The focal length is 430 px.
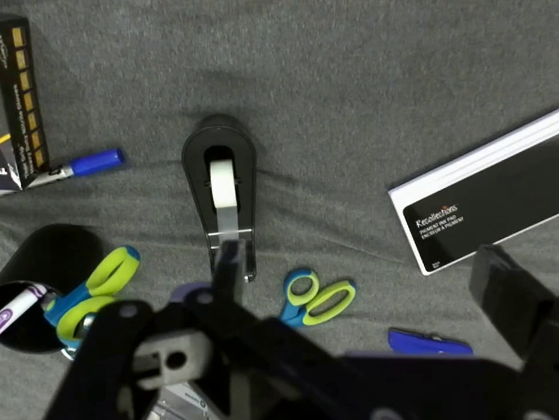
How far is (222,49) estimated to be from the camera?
385mm

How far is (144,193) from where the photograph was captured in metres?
0.445

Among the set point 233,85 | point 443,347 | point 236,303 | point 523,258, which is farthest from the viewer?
point 443,347

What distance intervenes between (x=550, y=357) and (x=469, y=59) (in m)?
0.393

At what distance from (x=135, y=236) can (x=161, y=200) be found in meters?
0.054

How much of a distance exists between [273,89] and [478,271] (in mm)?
296

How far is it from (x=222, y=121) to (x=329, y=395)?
0.336 m

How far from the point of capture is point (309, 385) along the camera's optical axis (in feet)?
0.252

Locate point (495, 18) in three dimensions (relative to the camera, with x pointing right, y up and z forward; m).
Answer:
(0.201, 0.178, 0.397)

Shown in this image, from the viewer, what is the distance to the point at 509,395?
0.076m

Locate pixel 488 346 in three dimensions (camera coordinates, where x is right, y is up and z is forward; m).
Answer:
(0.301, -0.196, 0.613)

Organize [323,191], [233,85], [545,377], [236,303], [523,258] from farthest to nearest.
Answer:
1. [523,258]
2. [323,191]
3. [233,85]
4. [236,303]
5. [545,377]

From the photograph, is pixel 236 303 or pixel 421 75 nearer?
pixel 236 303

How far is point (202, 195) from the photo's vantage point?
0.391 meters

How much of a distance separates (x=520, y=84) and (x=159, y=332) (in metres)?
0.450

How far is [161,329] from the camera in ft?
0.361

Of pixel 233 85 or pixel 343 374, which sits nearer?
pixel 343 374

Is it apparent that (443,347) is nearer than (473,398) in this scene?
No

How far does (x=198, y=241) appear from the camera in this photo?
1.579 ft

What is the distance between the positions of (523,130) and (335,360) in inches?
17.73

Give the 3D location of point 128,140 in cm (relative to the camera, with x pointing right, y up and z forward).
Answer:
(-14.7, 6.8, 41.6)

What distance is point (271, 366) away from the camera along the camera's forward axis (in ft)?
0.272

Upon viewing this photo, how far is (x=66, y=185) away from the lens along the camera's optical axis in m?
0.432
